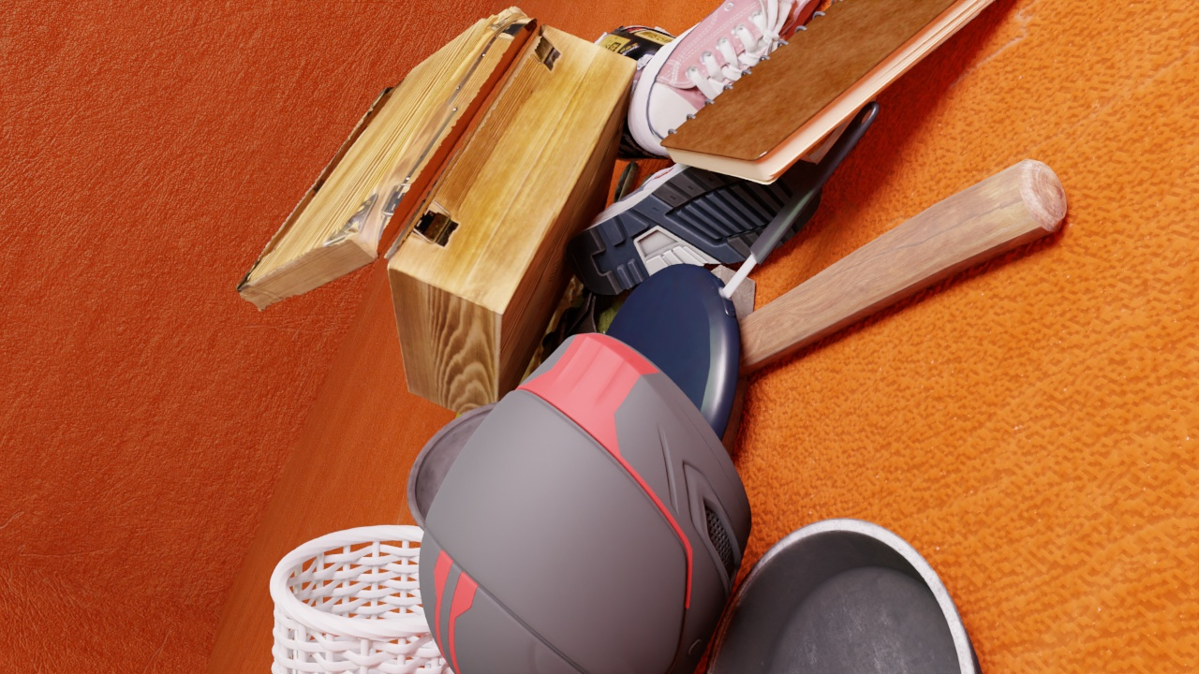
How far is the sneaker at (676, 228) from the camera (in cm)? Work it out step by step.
Opposite edges: (570, 244), (809, 183)
True size across the view ~ 20.3 cm
Size in pixels = sqrt((809 - 570)**2 + (244 - 183)**2) = 247 px
Focal length ~ 860 px
Depth = focal length * true size / size in pixels = 860 * 20.3 / 247 = 70.7 cm
